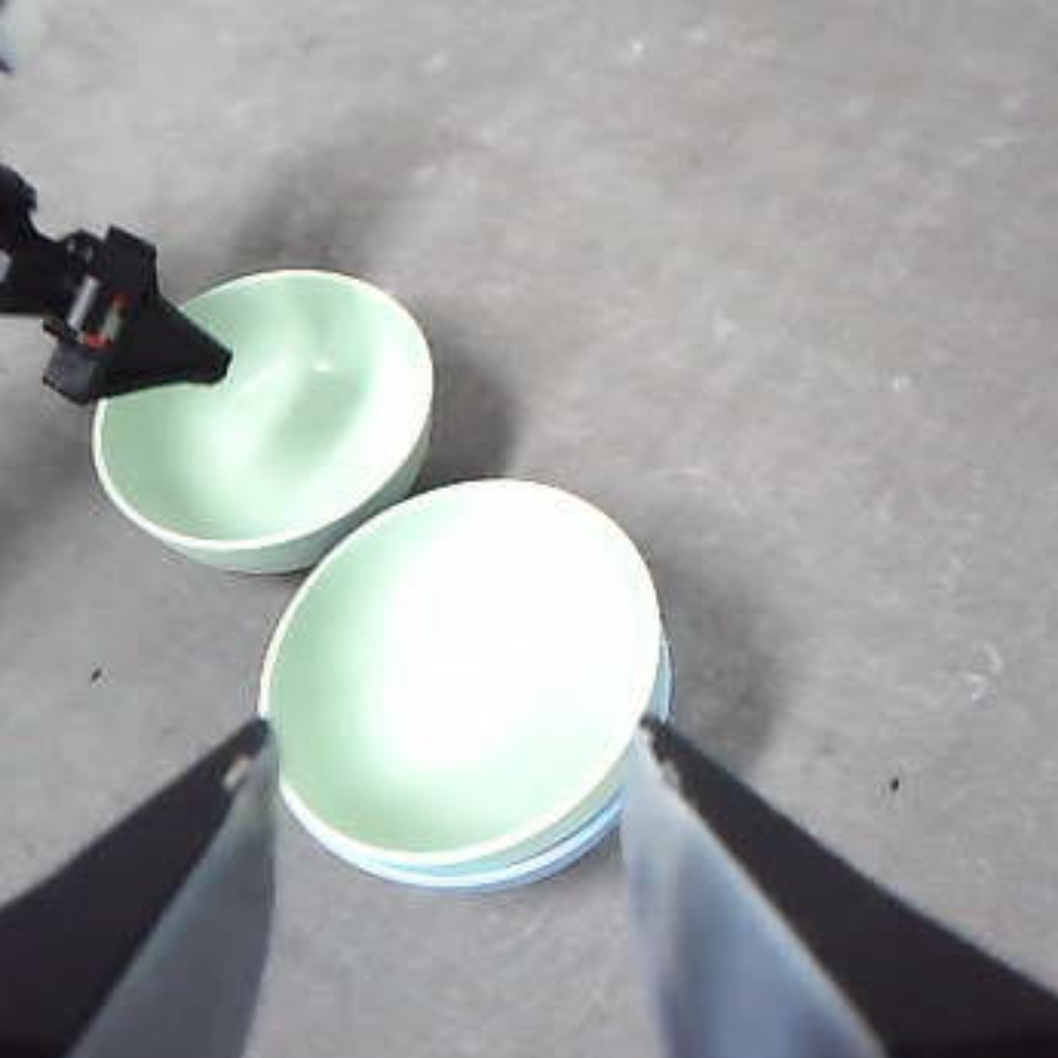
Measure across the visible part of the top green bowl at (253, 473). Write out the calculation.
True size ≈ 13.1 cm
Edge pixels: (171, 544), (384, 291)
Size in the image = √((384 − 171)² + (544 − 291)²) = 331 px
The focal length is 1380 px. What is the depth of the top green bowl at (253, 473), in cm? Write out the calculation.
Distance from the camera = focal length × true size / size in the image = 1380 × 13.1 / 331 = 54.6 cm
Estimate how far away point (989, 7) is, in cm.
65.3
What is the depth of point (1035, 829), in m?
0.436
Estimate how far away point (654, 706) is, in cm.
43.0
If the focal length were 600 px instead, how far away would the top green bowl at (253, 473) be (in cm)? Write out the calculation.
Distance from the camera = focal length × true size / size in the image = 600 × 13.1 / 331 = 23.7 cm
